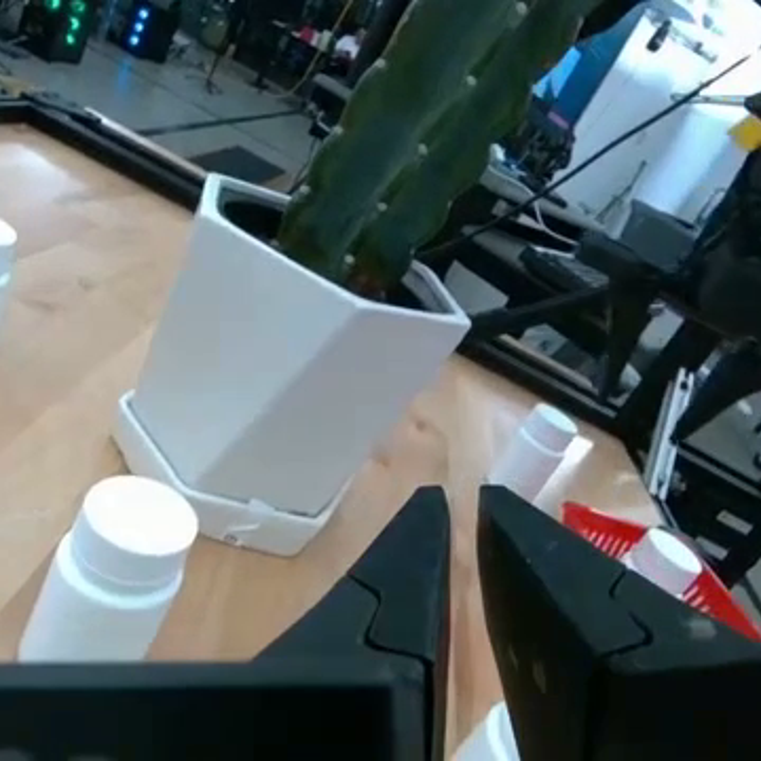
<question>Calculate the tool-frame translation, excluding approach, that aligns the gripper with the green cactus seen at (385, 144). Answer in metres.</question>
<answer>Left by 0.015 m, then up by 0.053 m</answer>
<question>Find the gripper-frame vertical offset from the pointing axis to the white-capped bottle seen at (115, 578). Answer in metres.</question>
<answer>Down by 0.068 m</answer>
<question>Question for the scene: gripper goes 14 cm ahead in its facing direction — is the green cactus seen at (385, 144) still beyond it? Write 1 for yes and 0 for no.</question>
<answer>1</answer>
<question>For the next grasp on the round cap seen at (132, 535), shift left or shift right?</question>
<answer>Left</answer>
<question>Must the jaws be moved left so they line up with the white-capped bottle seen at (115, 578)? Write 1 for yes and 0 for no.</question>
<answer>1</answer>
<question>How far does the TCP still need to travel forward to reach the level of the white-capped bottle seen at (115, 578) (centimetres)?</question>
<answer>Roughly 7.6 cm</answer>
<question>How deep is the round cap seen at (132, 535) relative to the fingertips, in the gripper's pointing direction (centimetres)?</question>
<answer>Roughly 8.0 cm</answer>
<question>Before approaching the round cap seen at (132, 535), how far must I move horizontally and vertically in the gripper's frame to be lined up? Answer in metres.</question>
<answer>Left by 0.089 m, then down by 0.056 m</answer>
